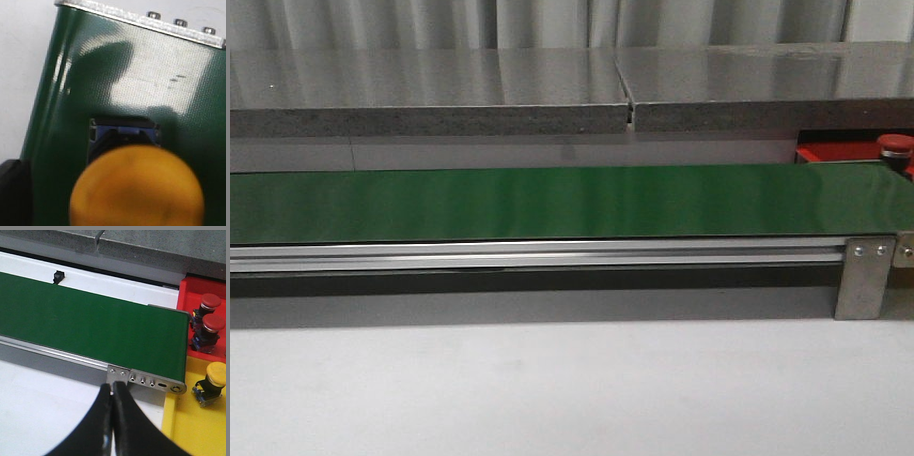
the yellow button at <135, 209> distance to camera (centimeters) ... 10.7
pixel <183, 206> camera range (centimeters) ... 10.8
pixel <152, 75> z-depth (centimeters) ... 17.3
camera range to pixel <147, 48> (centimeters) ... 17.2
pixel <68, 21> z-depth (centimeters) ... 17.2
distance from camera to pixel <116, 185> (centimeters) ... 10.7
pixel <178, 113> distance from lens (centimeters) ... 17.6
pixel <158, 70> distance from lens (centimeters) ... 17.3
